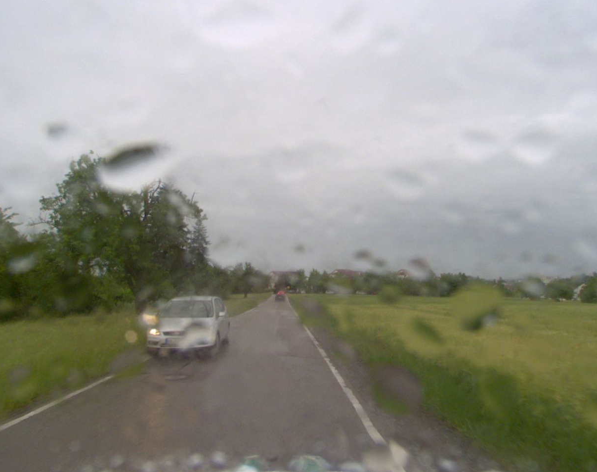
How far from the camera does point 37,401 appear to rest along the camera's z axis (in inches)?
271

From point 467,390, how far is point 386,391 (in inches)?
60.3

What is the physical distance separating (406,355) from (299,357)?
11.6 feet

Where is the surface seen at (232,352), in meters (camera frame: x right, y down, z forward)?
(-1.74, 3.00, 12.16)

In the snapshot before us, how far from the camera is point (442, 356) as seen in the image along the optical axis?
291 inches

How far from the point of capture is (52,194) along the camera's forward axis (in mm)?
26018

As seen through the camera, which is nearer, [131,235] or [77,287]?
[131,235]

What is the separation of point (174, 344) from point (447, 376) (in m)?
7.28

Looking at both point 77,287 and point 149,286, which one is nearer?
point 149,286

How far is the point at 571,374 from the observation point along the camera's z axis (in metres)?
5.67

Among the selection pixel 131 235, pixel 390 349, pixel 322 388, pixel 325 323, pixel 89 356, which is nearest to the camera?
pixel 322 388

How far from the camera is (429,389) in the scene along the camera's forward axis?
655 centimetres

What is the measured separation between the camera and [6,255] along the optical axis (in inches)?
1308

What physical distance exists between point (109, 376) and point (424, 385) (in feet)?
22.4

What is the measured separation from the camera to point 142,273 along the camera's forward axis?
27.4 m

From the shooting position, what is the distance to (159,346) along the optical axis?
37.8 ft

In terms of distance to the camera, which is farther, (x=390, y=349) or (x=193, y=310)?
(x=193, y=310)

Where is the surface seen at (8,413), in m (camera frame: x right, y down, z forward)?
(-3.90, 2.35, 6.04)

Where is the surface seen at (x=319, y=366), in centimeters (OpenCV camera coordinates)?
(41, 270, 978)

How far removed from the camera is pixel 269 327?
20.7 meters

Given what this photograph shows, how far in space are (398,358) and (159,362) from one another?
5895 mm

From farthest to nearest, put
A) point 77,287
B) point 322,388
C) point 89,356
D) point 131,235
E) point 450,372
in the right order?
point 77,287, point 131,235, point 89,356, point 322,388, point 450,372

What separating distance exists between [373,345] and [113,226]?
1664 centimetres
